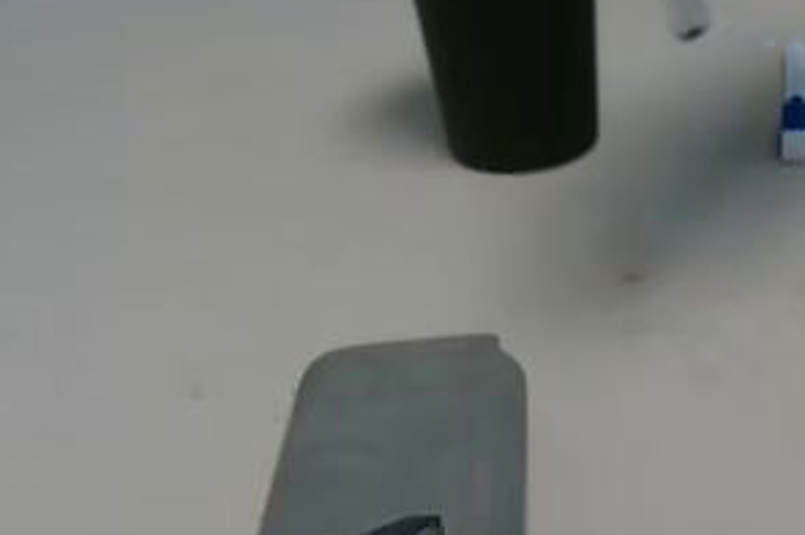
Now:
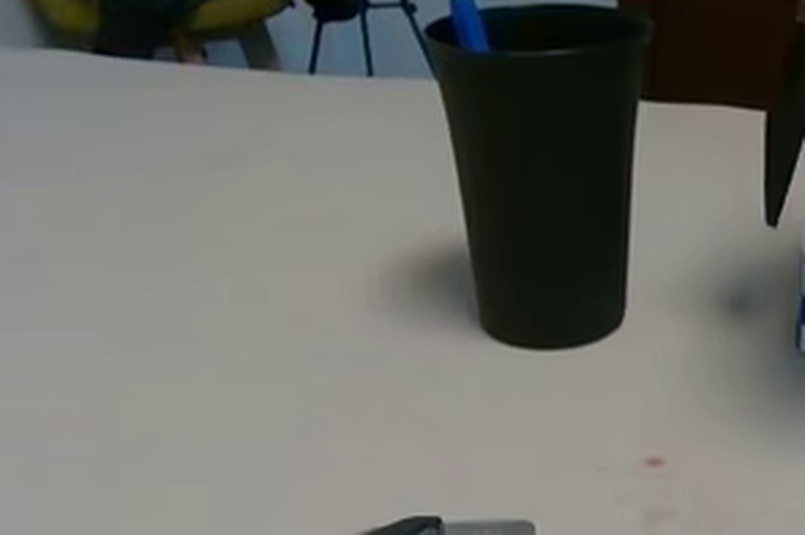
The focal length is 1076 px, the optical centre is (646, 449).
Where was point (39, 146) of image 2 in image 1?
out of view
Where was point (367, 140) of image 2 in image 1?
out of view
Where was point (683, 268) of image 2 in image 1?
[660, 84]
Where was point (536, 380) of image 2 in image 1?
[507, 205]
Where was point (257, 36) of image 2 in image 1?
out of view
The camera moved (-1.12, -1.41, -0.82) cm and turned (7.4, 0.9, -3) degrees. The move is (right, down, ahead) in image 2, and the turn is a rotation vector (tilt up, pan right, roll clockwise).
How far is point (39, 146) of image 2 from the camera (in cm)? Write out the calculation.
Match in image 1: out of view, so can't triangulate
Estimated depth: about 63.7 cm
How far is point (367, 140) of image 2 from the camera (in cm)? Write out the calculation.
Match in image 1: out of view, so can't triangulate
Estimated depth: about 63.8 cm
